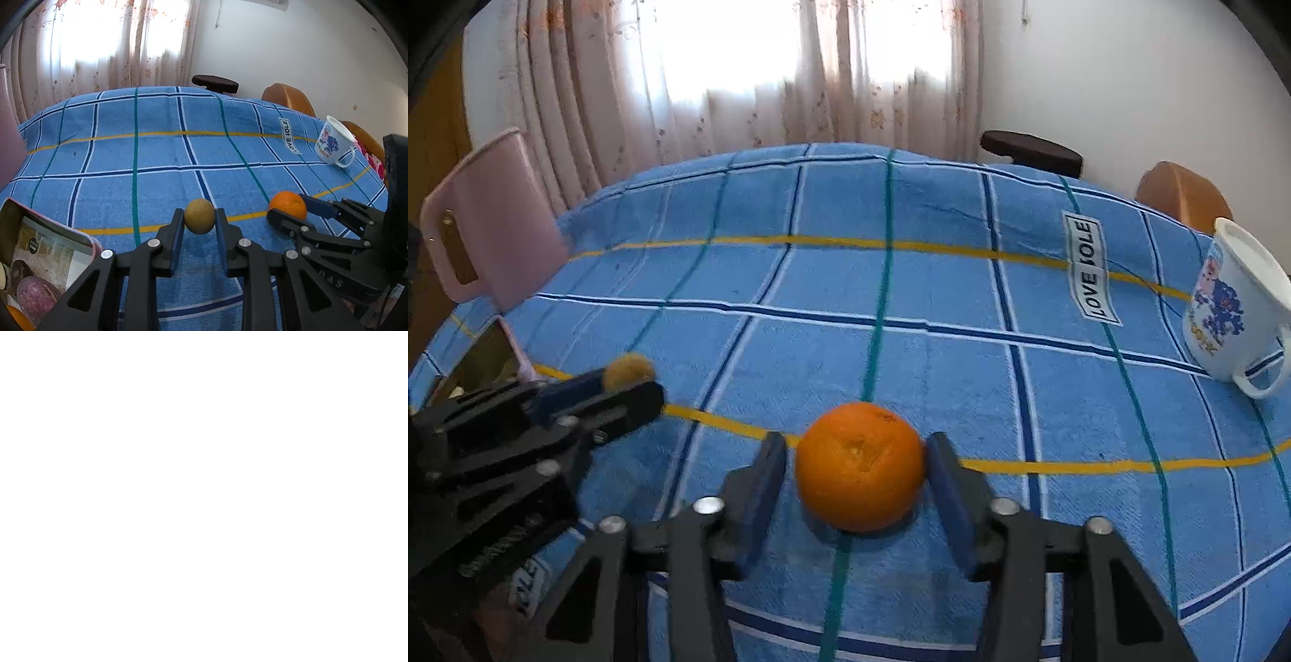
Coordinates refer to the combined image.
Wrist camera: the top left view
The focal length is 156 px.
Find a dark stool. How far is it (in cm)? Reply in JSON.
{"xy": [215, 82], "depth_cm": 163.2}
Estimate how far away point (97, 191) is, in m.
0.151
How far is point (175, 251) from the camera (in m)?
0.078
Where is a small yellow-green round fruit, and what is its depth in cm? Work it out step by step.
Position in the image: (199, 215)
Opposite edges: (199, 198), (199, 234)
Apparent size = 234 − 198 = 36 px
Real size ≈ 2.7 cm
Depth = focal length × real size / apparent size = 156 × 2.7 / 36 = 11.7 cm
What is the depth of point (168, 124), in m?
0.248
